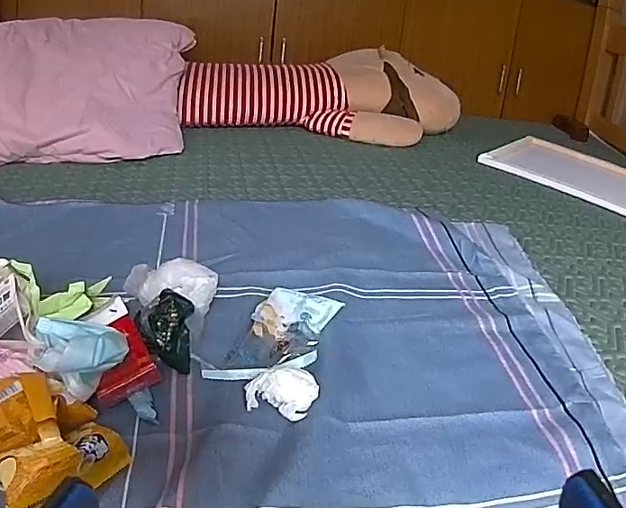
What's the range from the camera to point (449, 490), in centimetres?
38.9cm from the camera.

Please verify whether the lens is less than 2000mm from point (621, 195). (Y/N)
Y

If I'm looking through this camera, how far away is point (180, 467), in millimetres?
Roughly 386mm from the viewpoint.

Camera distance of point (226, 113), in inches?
Roughly 48.8in.

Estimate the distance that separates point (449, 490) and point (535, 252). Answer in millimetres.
About 514mm, straight-line.

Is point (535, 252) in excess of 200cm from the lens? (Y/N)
N

